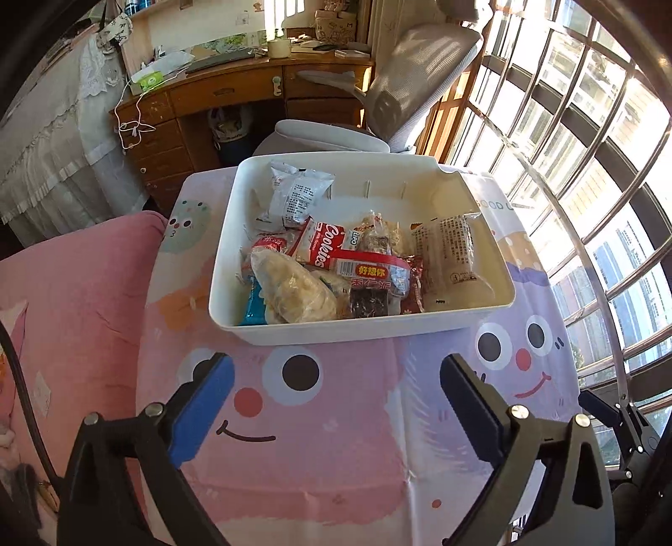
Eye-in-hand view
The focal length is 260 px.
the spot at (x=146, y=114) distance from lens:
0.716 m
the spot at (x=327, y=456) distance from lens:
0.233 m
the spot at (x=391, y=400) distance from lens:
0.264 m
the spot at (x=253, y=188) distance from lens:
0.356 m
the spot at (x=491, y=189) distance from lens:
0.450 m
the spot at (x=385, y=90) distance from lens:
0.646 m
the spot at (x=429, y=475) z-depth:
0.221 m
